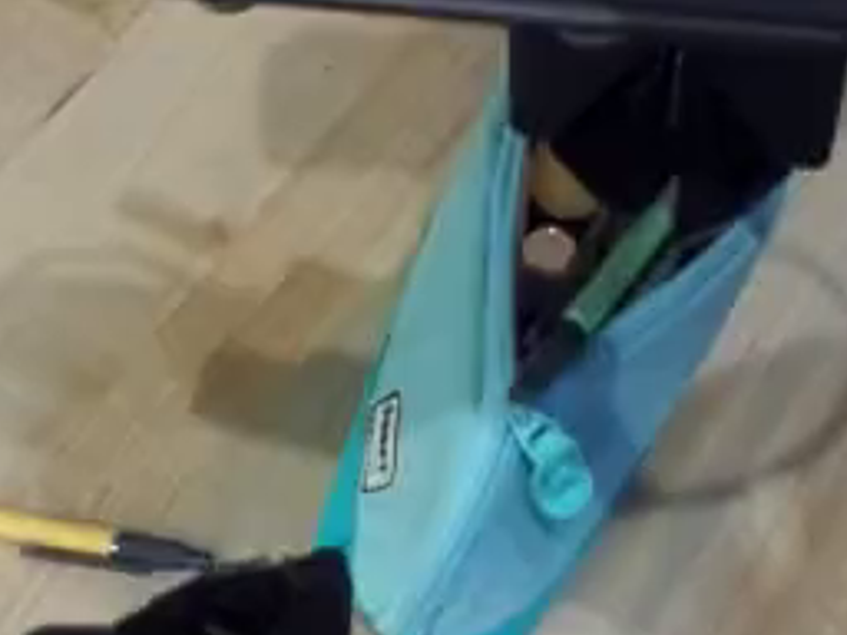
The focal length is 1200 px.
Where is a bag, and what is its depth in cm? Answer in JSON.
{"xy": [478, 477], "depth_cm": 33.1}
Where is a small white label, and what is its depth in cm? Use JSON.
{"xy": [382, 444], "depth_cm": 38.3}
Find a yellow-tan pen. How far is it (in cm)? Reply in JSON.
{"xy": [117, 547], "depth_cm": 40.5}
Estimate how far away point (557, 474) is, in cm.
33.6
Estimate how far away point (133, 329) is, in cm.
44.1
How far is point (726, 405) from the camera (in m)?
0.439
